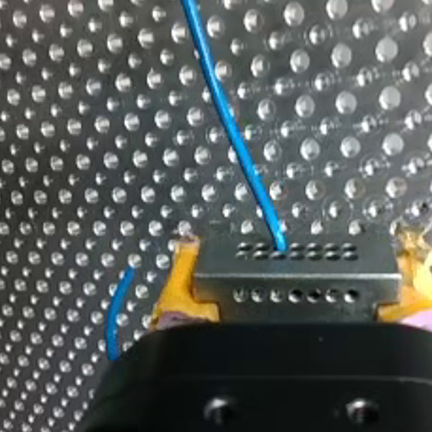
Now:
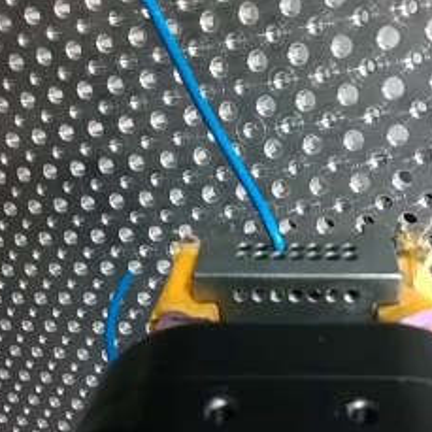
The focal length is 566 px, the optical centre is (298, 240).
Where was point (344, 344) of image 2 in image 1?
on the gripper
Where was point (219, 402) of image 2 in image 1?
on the gripper
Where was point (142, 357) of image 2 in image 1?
on the gripper
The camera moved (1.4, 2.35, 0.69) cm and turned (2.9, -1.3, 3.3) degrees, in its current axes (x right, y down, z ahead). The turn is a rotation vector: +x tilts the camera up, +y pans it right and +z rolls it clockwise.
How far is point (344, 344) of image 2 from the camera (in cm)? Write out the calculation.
In image 1: it moves with the camera, so can't triangulate
Depth by eye ≈ 8.6 cm
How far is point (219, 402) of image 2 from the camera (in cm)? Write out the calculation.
In image 1: it moves with the camera, so can't triangulate
Depth by eye ≈ 7.6 cm
